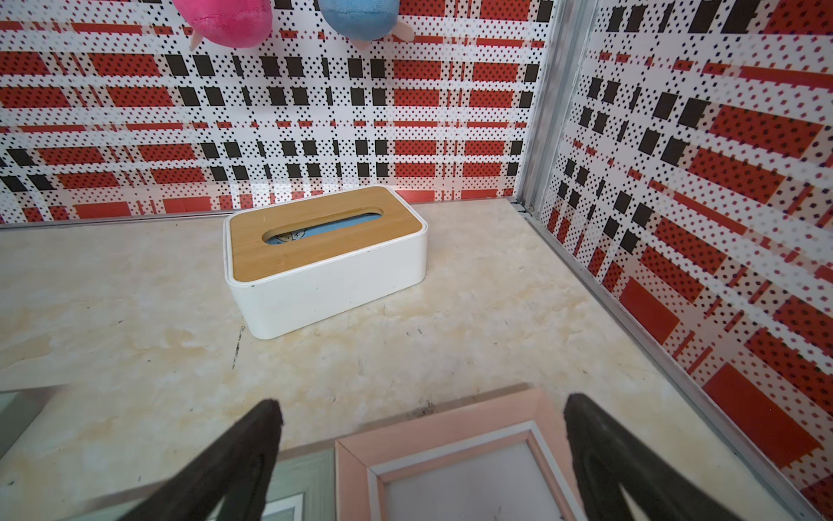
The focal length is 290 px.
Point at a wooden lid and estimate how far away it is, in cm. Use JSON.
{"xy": [323, 253], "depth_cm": 26.4}
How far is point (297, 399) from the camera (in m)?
0.224
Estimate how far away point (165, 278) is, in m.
0.327
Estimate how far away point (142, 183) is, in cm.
43.2
